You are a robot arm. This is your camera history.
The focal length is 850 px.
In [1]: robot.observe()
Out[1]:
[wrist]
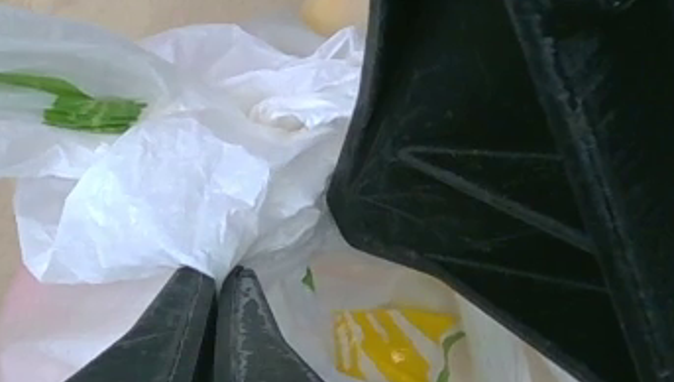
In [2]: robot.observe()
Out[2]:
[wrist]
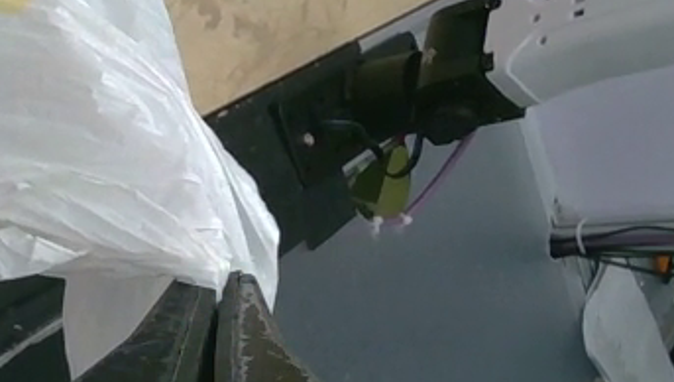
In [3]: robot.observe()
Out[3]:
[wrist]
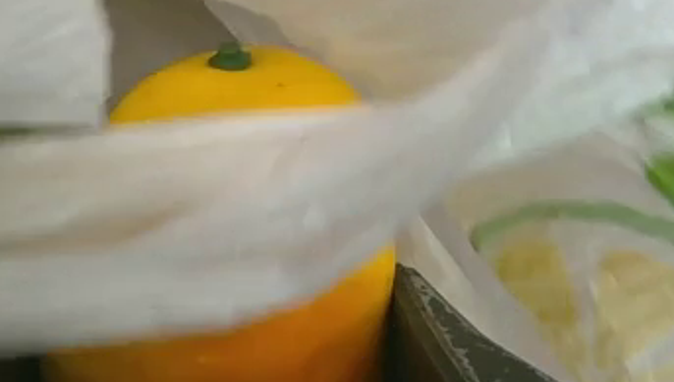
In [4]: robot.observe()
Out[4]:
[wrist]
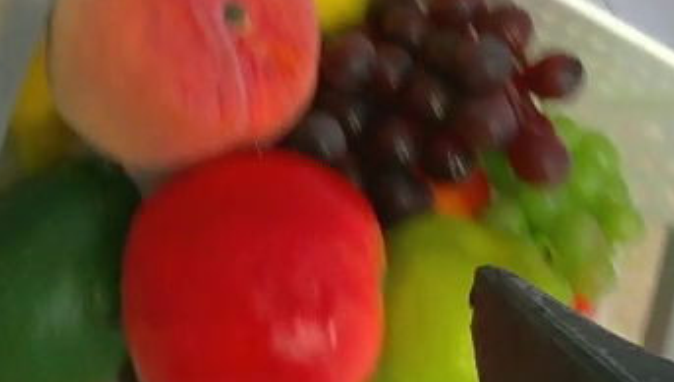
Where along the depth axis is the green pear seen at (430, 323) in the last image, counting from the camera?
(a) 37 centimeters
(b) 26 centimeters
(b)
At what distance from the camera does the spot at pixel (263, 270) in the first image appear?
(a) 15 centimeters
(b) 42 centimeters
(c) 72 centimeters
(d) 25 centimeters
(a)
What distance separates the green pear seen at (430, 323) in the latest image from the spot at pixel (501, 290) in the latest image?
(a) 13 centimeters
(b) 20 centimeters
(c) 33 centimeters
(a)
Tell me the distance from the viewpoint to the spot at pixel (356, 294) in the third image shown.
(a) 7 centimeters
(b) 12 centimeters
(b)
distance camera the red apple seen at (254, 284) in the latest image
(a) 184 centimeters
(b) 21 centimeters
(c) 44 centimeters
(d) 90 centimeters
(b)
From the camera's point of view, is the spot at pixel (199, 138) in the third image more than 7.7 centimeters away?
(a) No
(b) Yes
(b)
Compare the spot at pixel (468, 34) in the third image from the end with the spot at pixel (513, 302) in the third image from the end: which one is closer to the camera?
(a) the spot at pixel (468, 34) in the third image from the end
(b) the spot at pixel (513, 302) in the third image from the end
(a)
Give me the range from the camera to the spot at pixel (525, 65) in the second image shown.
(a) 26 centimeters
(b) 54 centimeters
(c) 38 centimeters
(b)
